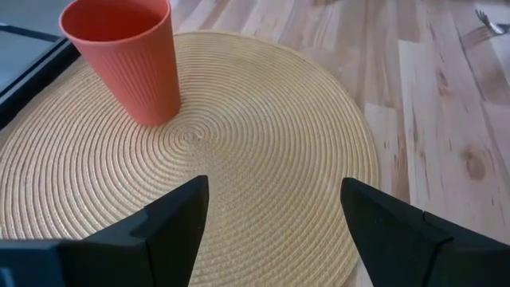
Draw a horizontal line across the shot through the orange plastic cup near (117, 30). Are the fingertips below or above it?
below

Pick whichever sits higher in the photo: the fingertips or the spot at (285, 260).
the fingertips

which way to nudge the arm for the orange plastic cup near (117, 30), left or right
left

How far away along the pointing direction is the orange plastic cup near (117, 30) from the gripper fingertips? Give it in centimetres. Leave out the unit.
15.8

